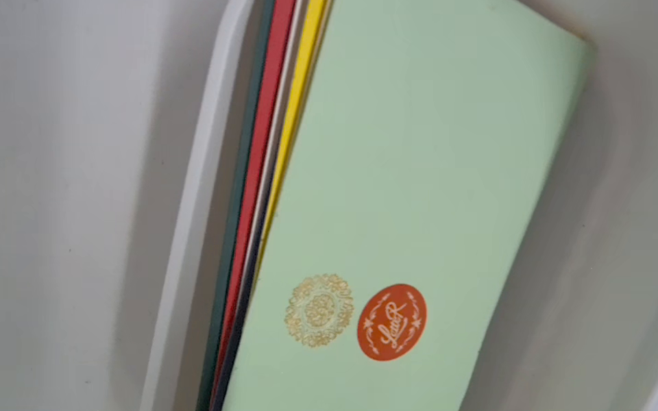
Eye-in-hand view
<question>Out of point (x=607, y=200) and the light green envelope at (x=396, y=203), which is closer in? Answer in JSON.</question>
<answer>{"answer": "light green envelope at (x=396, y=203)"}</answer>
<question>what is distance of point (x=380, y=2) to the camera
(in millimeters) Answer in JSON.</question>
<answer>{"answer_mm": 148}</answer>
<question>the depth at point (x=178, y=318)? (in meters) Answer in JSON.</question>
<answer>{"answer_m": 0.169}</answer>
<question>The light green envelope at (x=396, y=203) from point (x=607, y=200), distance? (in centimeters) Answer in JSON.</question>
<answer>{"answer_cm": 9.8}</answer>
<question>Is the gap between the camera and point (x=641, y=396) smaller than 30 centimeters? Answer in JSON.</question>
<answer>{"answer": true}</answer>
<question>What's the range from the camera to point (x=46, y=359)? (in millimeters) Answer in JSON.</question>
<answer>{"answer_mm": 252}</answer>
